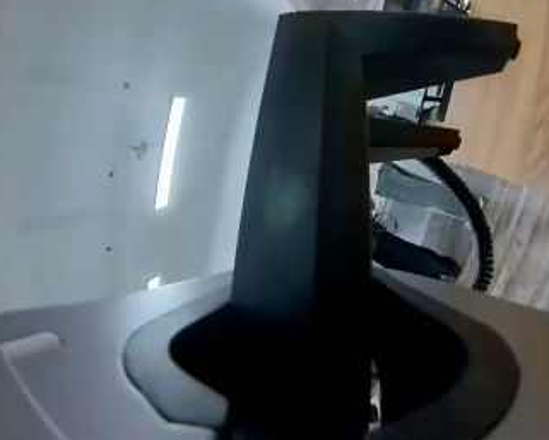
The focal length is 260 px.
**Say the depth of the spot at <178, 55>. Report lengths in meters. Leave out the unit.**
2.75

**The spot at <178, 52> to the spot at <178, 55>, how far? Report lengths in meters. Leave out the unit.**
0.04

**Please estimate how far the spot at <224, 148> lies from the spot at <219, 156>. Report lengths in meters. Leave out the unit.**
0.15

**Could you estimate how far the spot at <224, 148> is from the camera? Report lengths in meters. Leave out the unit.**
3.84

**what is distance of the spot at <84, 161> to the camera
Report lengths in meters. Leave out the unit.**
2.74

